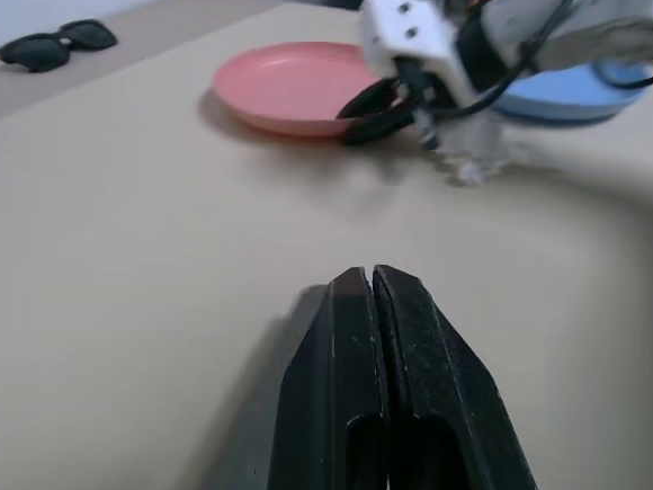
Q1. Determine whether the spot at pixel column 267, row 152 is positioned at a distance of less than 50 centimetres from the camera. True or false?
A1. true

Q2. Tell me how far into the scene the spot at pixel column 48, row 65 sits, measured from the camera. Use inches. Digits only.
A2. 19.6

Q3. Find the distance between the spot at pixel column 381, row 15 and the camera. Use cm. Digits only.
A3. 26.1

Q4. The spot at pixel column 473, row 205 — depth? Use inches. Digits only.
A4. 12.0

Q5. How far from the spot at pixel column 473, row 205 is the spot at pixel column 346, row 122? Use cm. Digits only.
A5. 11.8

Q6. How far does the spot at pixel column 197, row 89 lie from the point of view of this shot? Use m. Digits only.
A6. 0.447

